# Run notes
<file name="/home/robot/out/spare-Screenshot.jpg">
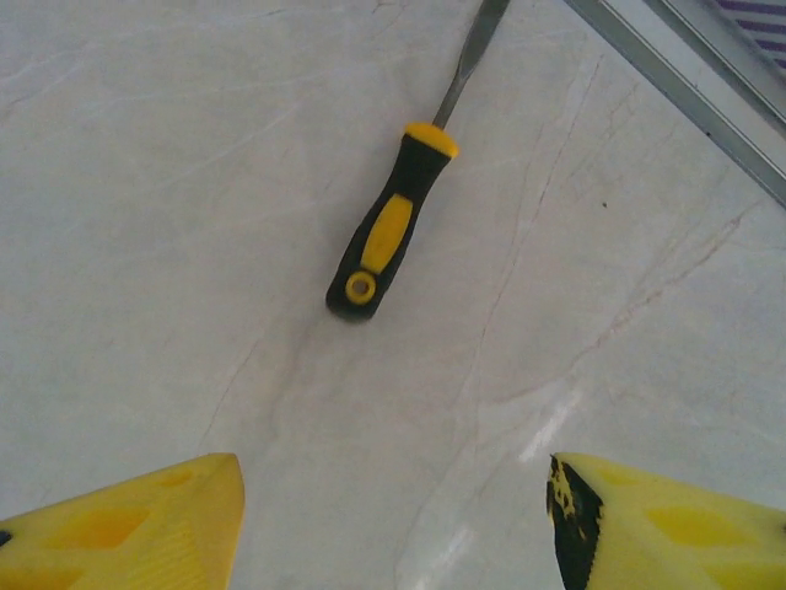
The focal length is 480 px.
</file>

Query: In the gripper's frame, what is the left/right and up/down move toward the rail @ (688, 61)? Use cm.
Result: Shift it 9.6cm right and 7.2cm up.
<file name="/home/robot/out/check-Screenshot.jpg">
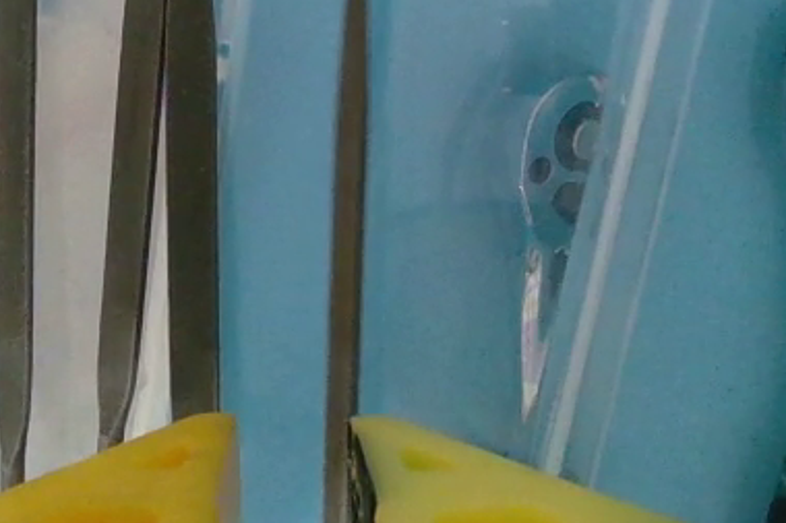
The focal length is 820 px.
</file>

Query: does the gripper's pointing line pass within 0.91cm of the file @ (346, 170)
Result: Nope
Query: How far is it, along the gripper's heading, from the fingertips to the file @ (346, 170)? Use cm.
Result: Estimated 9.9cm.
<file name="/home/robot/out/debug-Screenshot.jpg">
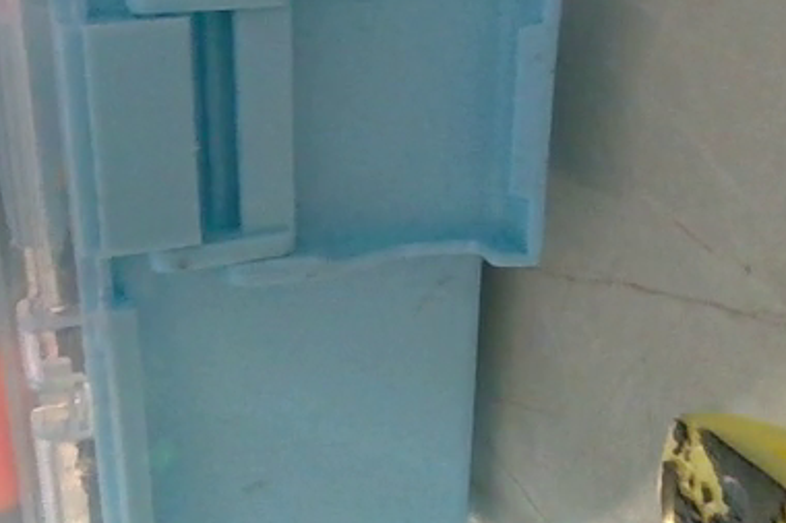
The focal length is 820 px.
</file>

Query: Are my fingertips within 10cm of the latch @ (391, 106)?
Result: Yep
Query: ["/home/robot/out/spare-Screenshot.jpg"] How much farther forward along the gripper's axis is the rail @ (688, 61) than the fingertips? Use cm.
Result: That'd be 10.7cm.
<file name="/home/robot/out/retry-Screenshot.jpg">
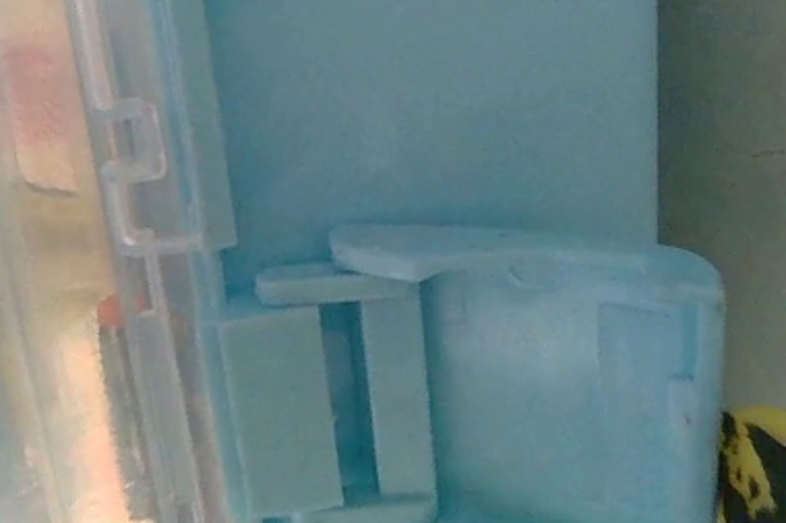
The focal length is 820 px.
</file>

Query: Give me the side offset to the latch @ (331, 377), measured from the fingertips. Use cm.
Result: That's 0.4cm right.
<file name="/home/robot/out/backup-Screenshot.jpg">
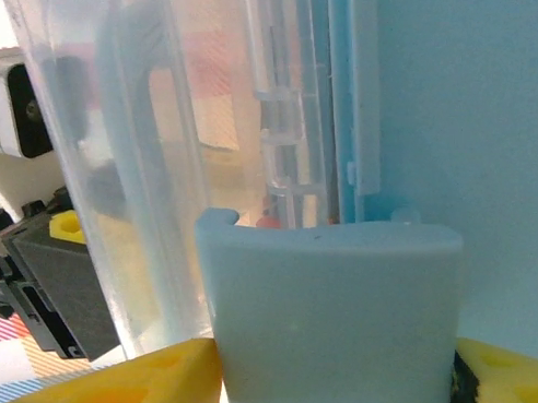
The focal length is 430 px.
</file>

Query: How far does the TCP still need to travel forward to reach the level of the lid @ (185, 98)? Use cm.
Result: 1.9cm forward.
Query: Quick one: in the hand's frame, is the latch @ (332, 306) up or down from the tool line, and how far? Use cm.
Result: Shift 2.3cm up to line up.
